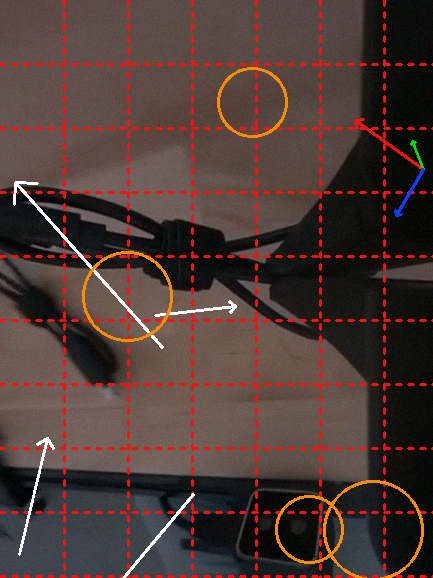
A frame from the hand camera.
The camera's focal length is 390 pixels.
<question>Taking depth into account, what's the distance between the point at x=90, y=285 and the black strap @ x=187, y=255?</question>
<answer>14.0 centimeters</answer>
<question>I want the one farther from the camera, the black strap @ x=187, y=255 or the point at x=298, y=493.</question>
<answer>the point at x=298, y=493</answer>
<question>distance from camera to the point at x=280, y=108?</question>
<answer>16.6 centimeters</answer>
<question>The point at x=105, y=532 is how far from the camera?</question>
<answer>171.6 centimeters</answer>
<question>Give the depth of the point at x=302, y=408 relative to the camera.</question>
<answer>20.8 centimeters</answer>
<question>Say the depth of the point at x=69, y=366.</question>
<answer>25.6 centimeters</answer>
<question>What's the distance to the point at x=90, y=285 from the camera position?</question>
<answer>22.8 centimeters</answer>
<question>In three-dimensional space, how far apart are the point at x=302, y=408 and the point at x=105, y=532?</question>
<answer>192.7 centimeters</answer>
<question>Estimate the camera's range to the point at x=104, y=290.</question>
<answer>22.6 centimeters</answer>
